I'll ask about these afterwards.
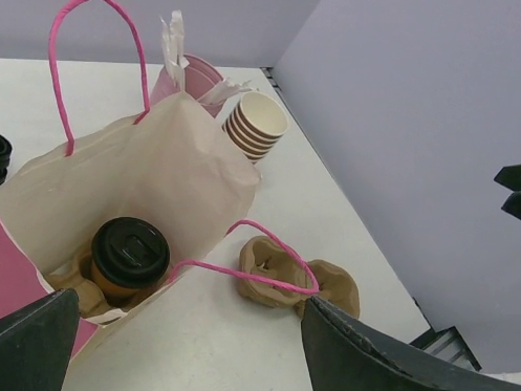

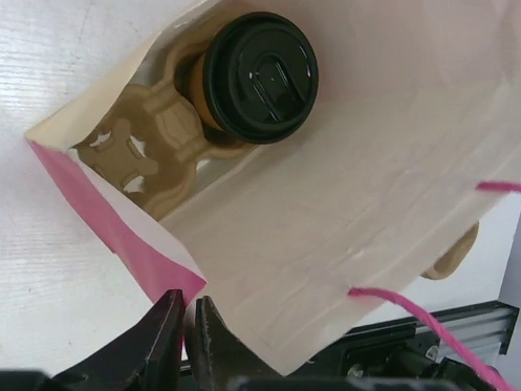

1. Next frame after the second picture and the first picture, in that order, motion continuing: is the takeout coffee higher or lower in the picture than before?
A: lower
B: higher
A: lower
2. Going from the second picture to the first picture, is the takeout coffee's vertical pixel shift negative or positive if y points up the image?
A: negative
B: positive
A: negative
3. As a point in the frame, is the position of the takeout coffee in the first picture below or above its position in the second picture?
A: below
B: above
A: below
